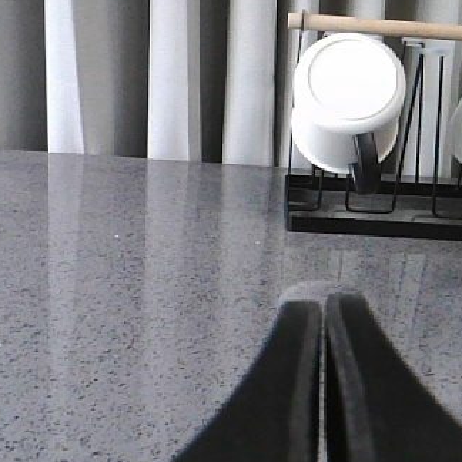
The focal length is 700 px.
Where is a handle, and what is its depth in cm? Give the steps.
Pixel: (365, 168)
Opposite edges: (365, 133), (365, 194)
Span in the image = 194 - 133 = 61 px
Physical span ≈ 4.8 cm
Distance from the camera = focal length * physical span / span in the image = 700 * 4.8 / 61 = 55.1 cm
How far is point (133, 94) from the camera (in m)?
0.78
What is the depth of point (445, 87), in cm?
76.1
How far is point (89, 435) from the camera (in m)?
0.31
